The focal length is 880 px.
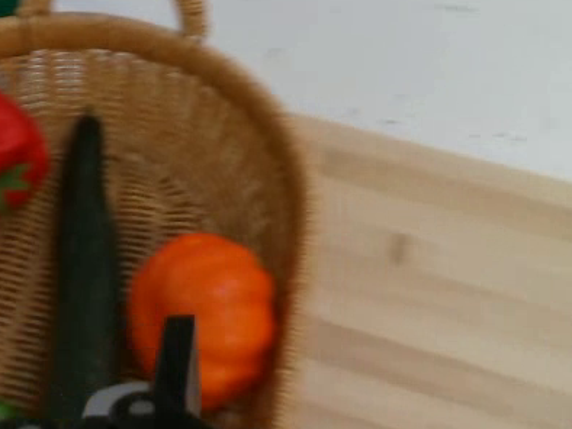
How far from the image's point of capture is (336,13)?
636 mm

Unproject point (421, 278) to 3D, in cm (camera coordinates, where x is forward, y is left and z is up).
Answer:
(50.7, -7.7, -3.7)

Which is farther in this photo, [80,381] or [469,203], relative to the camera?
[469,203]

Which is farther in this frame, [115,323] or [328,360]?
[328,360]

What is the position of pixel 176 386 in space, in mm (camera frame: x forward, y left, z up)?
(145, 18, -28)

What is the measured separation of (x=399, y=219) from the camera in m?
0.53

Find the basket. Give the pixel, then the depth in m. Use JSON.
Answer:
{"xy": [240, 115], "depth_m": 0.488}

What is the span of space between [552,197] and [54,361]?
0.31 meters

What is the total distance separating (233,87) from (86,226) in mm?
112

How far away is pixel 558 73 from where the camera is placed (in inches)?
24.28

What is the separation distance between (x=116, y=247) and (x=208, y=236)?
64mm

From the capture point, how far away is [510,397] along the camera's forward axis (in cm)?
47.2

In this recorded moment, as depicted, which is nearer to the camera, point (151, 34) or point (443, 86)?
point (151, 34)

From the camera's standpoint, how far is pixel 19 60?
49.3cm

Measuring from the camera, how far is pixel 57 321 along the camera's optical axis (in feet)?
1.38

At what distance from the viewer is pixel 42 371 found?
0.44 metres

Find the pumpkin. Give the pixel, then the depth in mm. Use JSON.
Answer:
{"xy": [209, 303], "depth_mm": 391}

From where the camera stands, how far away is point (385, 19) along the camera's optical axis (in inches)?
25.02

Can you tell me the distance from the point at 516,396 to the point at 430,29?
10.96 inches
